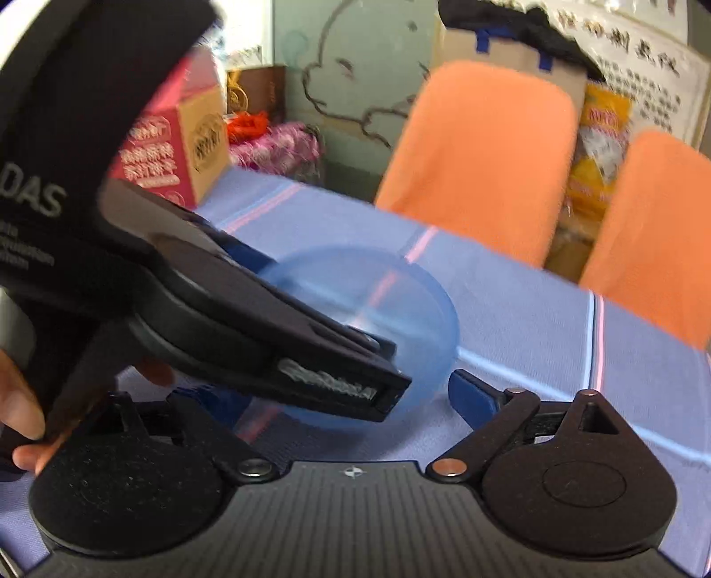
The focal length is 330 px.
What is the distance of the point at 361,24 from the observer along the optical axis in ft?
3.31

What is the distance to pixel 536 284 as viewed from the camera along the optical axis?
0.24 meters

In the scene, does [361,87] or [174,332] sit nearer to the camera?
[174,332]

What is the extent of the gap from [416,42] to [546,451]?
1325 mm

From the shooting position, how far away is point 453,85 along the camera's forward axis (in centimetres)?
58.8

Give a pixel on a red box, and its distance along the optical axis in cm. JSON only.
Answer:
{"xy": [177, 151], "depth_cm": 27.2}

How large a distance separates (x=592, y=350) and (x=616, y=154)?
902mm

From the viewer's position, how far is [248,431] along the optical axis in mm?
155

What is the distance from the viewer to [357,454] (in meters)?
0.15

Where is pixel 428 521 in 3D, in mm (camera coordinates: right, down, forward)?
(12, 36, 42)

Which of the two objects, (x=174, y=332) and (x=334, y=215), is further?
(x=334, y=215)

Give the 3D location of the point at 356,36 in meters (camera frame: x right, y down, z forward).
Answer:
(0.007, -1.023, 1.053)

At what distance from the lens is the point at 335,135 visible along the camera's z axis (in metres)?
1.39

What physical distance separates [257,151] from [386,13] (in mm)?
740

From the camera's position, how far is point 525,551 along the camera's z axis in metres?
0.03

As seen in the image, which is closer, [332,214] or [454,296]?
[454,296]

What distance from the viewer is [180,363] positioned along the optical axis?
0.06m

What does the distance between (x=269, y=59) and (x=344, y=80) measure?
0.45 metres
